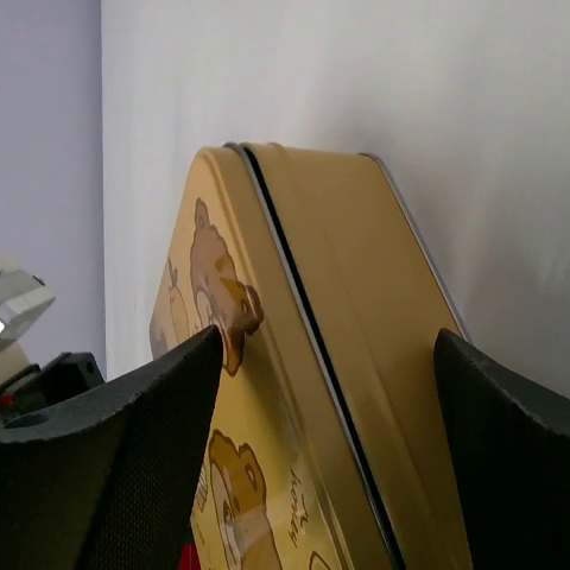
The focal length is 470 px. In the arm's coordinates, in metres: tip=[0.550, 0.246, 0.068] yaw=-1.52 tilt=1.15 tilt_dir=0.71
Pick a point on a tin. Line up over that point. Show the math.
Tin: at (346, 356)
Spot straight below the gripper: (326, 340)
Error right in the picture ~ 0.017 m
Error up in the picture ~ -0.002 m
Picture right, in the arm's axes = (cos(yaw), sin(yaw)) = (cos(-1.52), sin(-1.52)) = (0.051, -0.999)
Picture up, in the arm's axes = (-sin(yaw), cos(yaw)) = (0.999, 0.051)
Move = error right * picture right + error up * picture up = 0.017 * (0.051, -0.999) + (-0.002) * (0.999, 0.051) = (-0.001, -0.017) m
New position = tip + move = (0.550, 0.246) + (-0.001, -0.017) = (0.549, 0.229) m
Distance to move = sqrt((-0.001)**2 + (-0.017)**2) = 0.017 m
Lined up before the move (within 0.02 m)? 0.017 < 0.02, so yes
